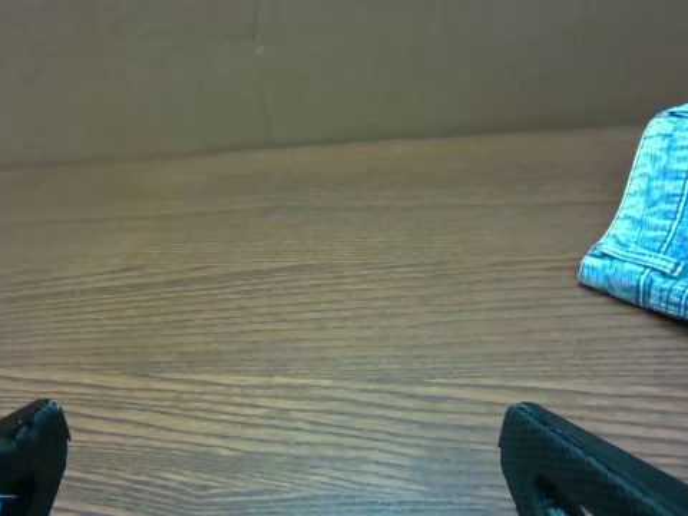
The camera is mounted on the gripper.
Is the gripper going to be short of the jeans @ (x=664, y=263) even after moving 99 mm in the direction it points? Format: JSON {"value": true}
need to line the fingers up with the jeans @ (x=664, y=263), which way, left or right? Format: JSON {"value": "right"}
